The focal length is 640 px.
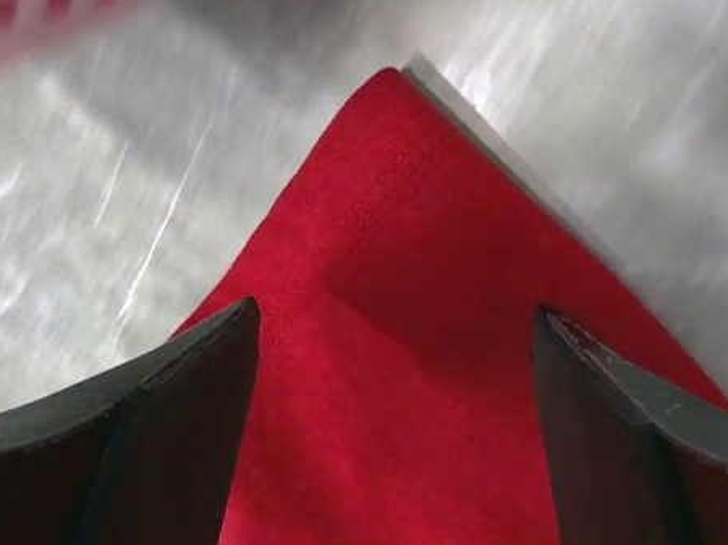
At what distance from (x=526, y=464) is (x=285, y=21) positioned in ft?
0.42

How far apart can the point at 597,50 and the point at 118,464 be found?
0.370 feet

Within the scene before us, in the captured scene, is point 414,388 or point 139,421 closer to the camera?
point 139,421

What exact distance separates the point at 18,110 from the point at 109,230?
0.05 meters

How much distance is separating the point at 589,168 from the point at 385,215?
0.163ft

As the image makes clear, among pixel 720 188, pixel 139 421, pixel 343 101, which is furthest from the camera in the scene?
pixel 343 101

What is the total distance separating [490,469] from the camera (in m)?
0.17

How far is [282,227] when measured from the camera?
0.17 meters

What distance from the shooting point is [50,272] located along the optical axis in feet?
0.79

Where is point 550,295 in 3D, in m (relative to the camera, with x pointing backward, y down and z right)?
(-0.145, 0.005, 0.044)

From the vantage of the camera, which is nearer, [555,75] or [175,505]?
[175,505]

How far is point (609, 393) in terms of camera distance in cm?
9.2

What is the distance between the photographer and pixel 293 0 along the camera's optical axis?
0.505 ft

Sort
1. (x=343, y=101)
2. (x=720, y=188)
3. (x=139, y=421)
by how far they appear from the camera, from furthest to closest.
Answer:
(x=343, y=101) → (x=720, y=188) → (x=139, y=421)

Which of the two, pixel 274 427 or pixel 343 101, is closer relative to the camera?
pixel 343 101

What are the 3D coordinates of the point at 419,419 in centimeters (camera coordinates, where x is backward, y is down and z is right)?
(-17.4, 4.0, 1.5)

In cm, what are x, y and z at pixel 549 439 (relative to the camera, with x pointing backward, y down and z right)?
(-13.1, 3.5, 3.9)

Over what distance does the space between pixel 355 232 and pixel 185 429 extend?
0.226 feet

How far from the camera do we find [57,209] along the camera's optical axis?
0.23 m

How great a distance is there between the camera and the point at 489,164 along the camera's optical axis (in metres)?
0.14

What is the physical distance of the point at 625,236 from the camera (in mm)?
135

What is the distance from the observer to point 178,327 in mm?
216

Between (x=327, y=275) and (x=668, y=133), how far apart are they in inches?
3.55
